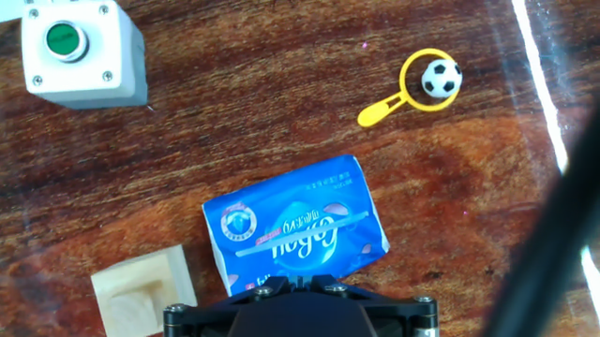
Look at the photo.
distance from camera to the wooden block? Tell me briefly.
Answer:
It's about 30.9 cm away.
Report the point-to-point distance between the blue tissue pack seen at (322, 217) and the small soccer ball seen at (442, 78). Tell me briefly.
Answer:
roughly 16.8 cm
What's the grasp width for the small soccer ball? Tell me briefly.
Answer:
Something like 3.5 cm.
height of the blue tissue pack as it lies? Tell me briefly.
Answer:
It's 5.5 cm tall.
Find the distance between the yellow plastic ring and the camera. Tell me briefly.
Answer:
That's 41.7 cm.
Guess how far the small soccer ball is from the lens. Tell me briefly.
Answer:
I'd estimate 38.8 cm.
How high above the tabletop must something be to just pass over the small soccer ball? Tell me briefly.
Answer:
Its top is 3.5 cm up.
